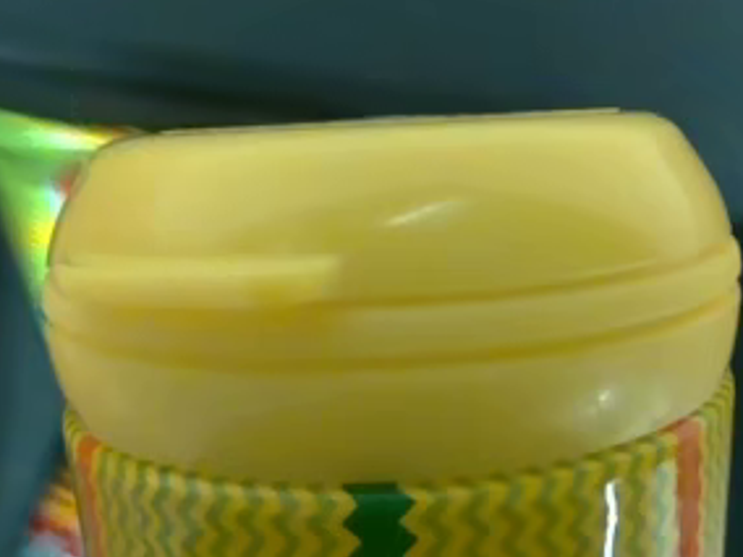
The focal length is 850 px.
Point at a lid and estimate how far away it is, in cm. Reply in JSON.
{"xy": [396, 275], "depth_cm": 5.3}
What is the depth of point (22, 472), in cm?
20.7
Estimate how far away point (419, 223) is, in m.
0.053
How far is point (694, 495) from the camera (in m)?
0.061
